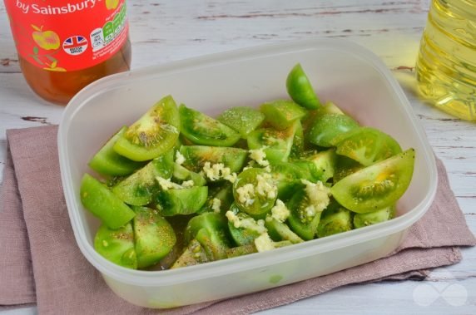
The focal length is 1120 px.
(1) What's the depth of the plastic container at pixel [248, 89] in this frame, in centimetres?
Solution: roughly 69.6 cm
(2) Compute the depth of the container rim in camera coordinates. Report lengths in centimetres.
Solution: roughly 58.0 cm
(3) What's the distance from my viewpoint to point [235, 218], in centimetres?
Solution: roughly 61.1 cm
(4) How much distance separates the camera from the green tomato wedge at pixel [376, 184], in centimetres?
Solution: roughly 62.1 cm
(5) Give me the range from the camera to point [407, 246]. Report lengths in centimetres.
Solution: roughly 63.4 cm
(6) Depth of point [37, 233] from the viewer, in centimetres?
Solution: roughly 63.6 cm
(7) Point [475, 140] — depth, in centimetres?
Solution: roughly 70.4 cm
